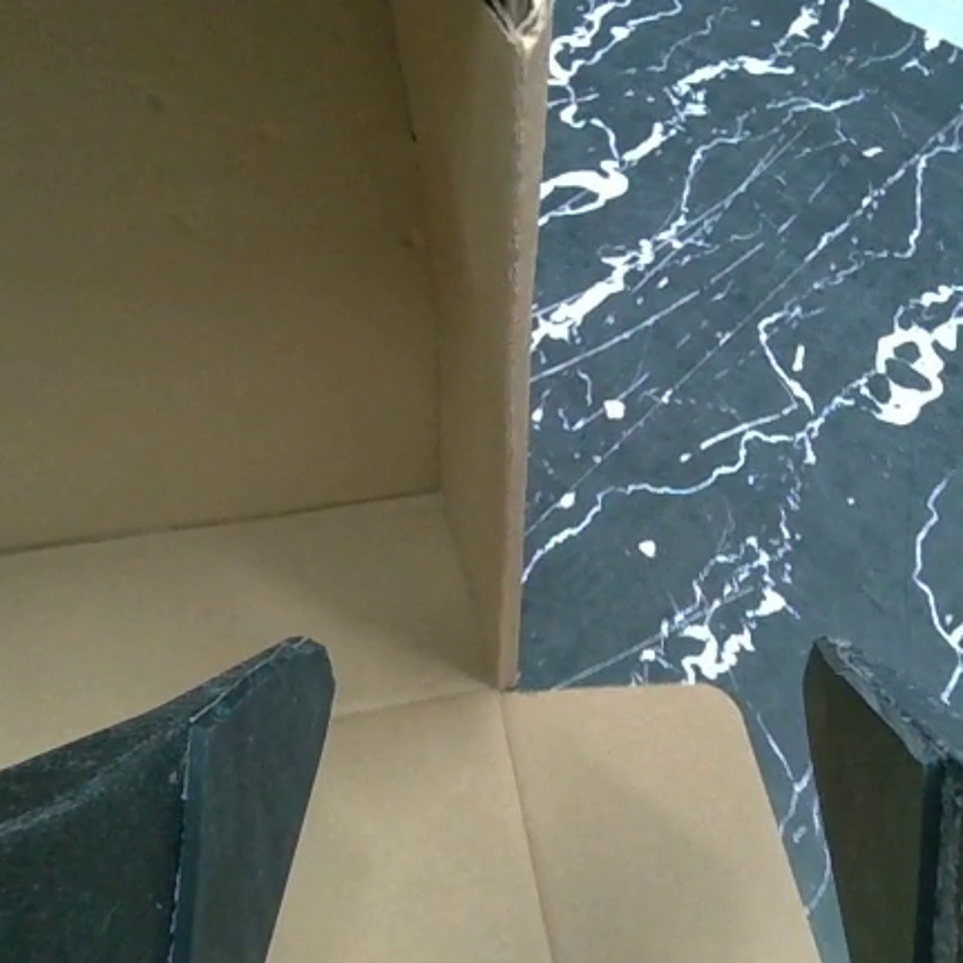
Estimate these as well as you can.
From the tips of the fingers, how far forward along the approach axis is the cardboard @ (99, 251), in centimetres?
Around 7.2 centimetres
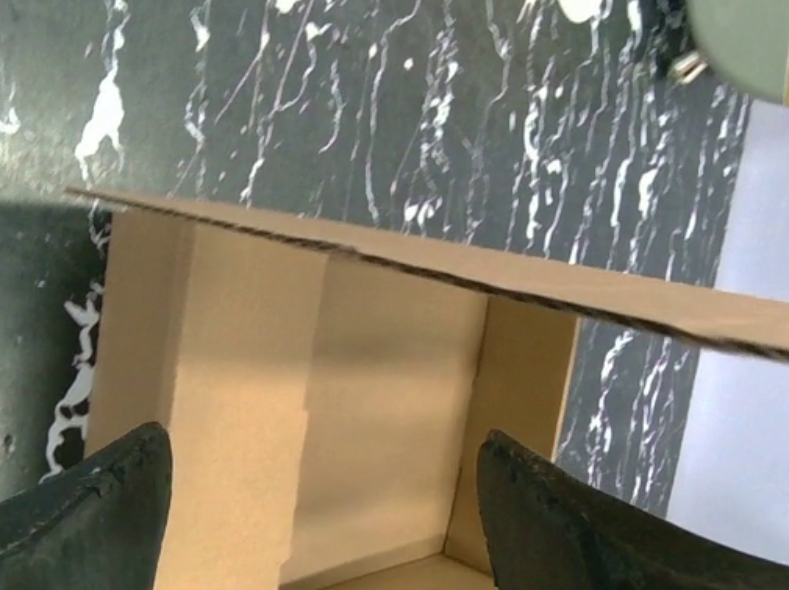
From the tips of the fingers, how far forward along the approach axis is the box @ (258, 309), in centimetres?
Around 7.1 centimetres
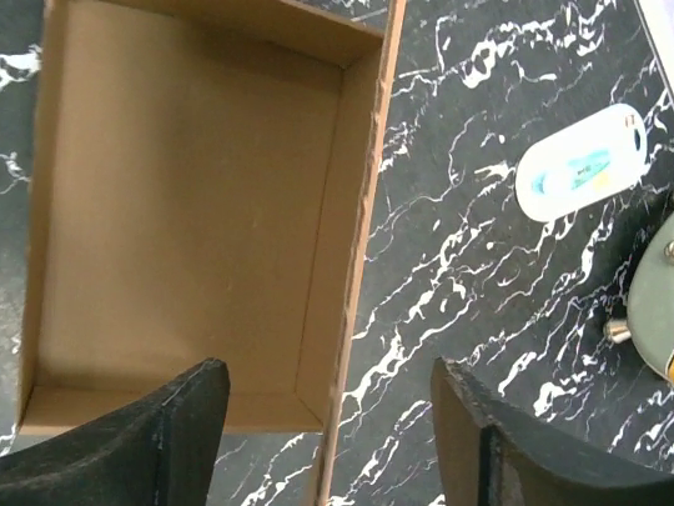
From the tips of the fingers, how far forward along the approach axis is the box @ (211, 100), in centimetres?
Around 24.9 centimetres
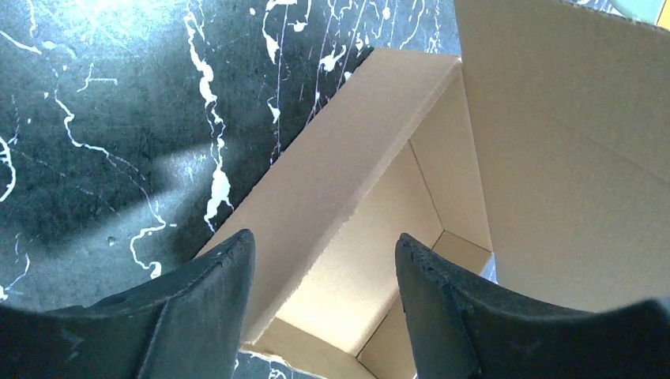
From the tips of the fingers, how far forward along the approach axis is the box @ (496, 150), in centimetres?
Around 7.2 centimetres
